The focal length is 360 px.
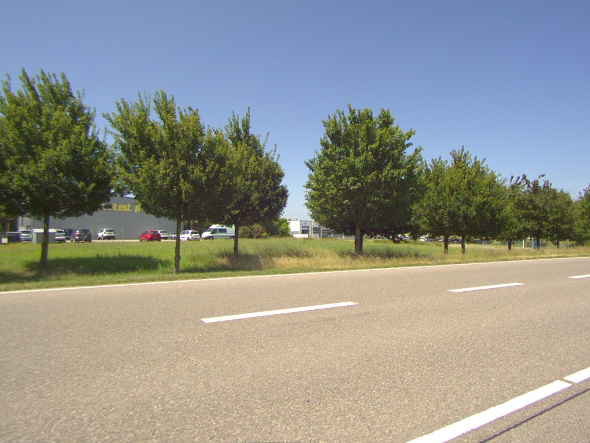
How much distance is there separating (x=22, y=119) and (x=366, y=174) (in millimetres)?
14784

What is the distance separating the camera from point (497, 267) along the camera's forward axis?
1349cm

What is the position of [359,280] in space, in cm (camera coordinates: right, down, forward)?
(168, 147, 960)

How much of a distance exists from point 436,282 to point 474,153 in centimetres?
1970

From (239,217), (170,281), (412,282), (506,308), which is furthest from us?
(239,217)

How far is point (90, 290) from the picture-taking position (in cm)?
726

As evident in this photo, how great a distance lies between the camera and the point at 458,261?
14957 mm

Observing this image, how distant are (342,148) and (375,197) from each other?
2913mm

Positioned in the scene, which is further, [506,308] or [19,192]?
[19,192]

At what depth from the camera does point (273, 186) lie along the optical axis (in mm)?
20569

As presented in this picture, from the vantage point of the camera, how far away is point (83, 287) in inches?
295

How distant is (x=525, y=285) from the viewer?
30.9ft

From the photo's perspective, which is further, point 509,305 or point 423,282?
point 423,282

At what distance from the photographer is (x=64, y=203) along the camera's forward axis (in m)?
15.3

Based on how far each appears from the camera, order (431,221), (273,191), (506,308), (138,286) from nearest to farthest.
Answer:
(506,308) → (138,286) → (273,191) → (431,221)

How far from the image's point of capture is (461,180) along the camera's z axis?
2446 cm

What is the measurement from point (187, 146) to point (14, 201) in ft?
27.8

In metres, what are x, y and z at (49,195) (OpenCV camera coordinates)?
(-10.03, -1.03, 14.36)

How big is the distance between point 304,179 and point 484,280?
1131 cm

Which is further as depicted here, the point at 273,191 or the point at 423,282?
the point at 273,191

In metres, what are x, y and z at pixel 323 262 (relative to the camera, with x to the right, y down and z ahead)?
(0.97, 1.36, 12.69)

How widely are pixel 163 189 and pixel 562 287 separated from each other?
1199 cm

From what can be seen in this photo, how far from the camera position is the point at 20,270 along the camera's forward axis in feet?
47.8
